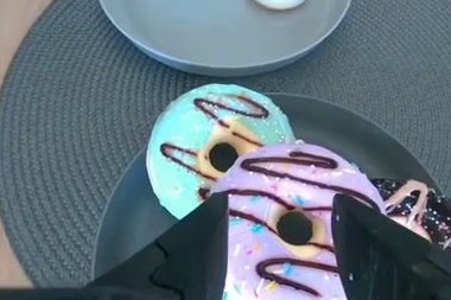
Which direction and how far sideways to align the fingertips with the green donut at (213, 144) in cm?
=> 3 centimetres left
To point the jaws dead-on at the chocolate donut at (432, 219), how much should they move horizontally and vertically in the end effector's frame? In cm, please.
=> 8 centimetres right and 4 centimetres down
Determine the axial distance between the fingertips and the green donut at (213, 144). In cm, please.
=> 10 centimetres
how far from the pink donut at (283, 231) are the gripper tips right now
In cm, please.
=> 6 centimetres
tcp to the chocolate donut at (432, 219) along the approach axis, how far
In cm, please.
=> 7 centimetres
